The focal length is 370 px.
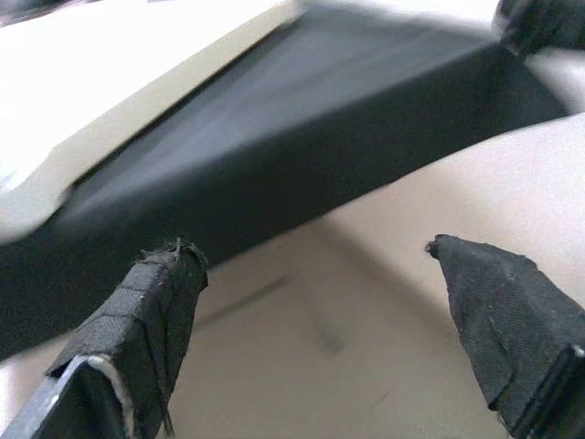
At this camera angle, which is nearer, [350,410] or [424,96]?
[424,96]

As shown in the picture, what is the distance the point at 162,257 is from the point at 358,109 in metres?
0.233

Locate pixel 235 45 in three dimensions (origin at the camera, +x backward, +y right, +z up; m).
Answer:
(-0.355, -0.055, 0.168)

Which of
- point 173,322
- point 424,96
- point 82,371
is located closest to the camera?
point 82,371

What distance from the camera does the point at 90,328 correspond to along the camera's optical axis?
0.213 ft

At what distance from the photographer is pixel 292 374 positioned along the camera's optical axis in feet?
2.757

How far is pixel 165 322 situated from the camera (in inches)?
3.04

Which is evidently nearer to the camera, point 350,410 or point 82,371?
point 82,371

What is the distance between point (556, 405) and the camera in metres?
0.062

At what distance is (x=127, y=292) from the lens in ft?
0.239

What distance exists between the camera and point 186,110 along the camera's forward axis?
1.009 ft

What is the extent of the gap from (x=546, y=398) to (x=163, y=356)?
71 mm

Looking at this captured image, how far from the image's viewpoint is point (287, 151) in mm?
270

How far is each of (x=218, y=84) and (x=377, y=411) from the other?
740mm

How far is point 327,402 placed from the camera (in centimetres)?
80.1

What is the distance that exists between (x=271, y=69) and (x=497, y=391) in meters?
0.332

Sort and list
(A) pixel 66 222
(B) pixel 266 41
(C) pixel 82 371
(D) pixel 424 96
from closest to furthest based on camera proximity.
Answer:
(C) pixel 82 371 < (A) pixel 66 222 < (D) pixel 424 96 < (B) pixel 266 41

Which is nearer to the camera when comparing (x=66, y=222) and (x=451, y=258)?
(x=451, y=258)

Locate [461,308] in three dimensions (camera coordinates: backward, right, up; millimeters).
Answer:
(-91, 41, -22)

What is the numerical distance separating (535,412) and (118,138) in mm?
280

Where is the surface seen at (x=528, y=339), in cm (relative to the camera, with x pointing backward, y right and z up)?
(-6.7, 4.3, -2.2)

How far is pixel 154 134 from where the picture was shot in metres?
0.285

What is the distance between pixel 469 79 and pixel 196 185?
0.234 metres
